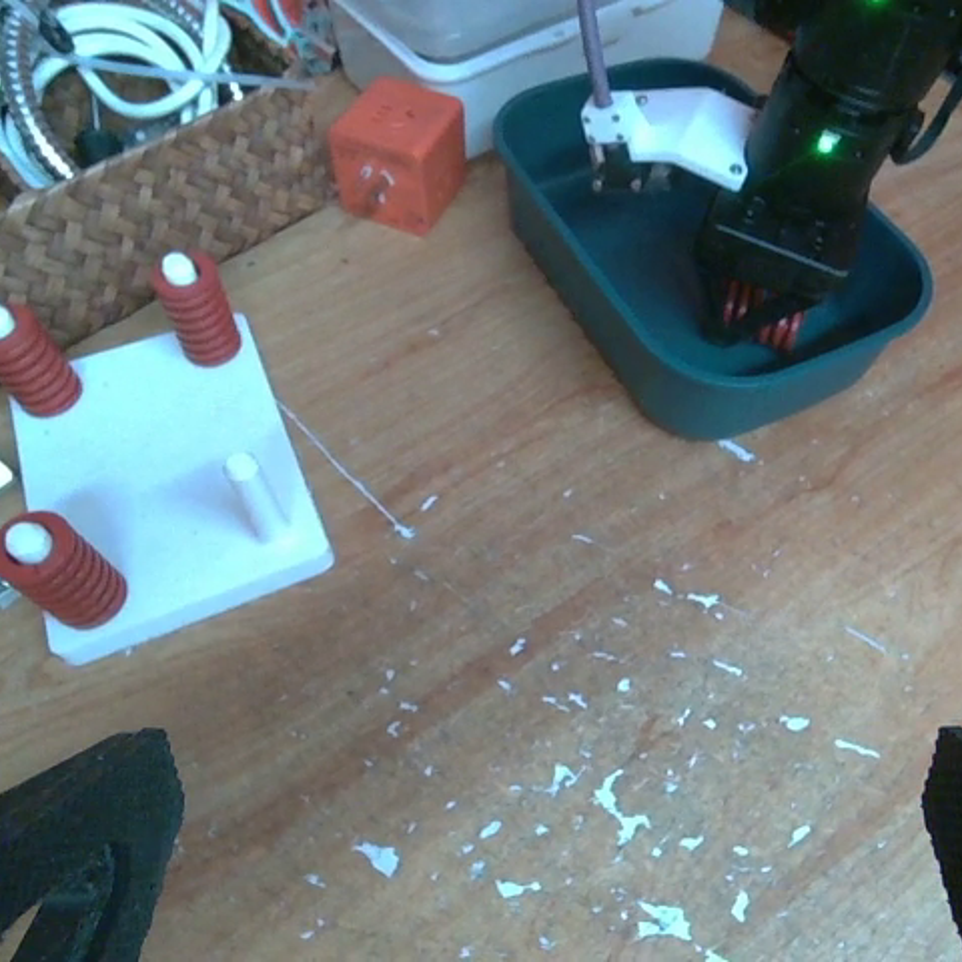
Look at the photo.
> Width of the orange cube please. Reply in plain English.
My estimate is 0.086 metres.
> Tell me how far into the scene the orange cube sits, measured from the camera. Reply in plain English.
Roughly 0.434 metres from the viewpoint.
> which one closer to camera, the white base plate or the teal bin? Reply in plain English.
The white base plate is closer.
